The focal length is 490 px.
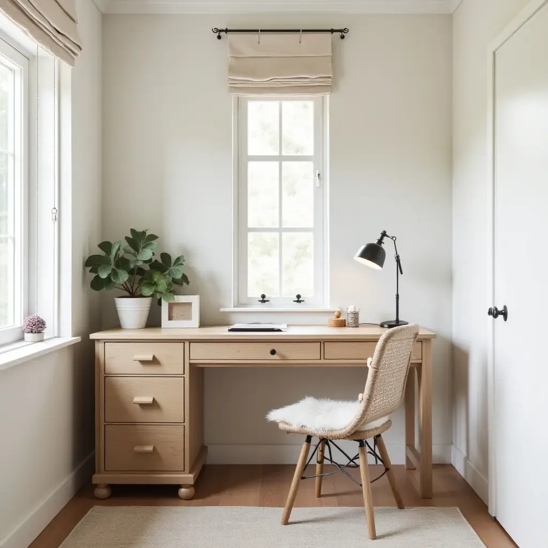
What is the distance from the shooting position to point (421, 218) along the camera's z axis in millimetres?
2896

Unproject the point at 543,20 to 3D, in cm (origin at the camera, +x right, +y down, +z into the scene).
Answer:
(98, -92, 179)

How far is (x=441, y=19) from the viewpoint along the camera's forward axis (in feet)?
9.46

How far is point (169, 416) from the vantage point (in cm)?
242

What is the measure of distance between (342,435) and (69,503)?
137 centimetres

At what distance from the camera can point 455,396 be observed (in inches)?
112

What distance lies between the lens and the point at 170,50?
9.49ft

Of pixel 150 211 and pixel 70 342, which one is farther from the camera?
pixel 150 211

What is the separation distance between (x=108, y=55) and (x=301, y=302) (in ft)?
6.01

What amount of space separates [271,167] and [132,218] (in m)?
0.87

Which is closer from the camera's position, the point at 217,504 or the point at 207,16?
the point at 217,504

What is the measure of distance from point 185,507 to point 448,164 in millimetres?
2329

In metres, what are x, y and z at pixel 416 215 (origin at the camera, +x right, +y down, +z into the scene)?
(0.84, -0.34, 2.90)

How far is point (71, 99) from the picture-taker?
2.44 m

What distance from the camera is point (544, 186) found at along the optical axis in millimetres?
1804

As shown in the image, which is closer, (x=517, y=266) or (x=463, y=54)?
(x=517, y=266)

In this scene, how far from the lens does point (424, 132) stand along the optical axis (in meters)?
2.89

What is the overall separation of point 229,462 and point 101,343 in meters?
1.06

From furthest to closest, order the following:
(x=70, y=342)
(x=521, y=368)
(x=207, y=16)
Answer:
(x=207, y=16)
(x=70, y=342)
(x=521, y=368)

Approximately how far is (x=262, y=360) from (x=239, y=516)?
0.70 metres

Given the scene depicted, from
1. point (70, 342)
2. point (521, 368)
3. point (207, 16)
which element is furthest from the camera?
point (207, 16)

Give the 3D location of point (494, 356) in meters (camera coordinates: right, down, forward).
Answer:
(1.00, 0.37, 2.24)

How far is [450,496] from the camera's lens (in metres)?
2.46
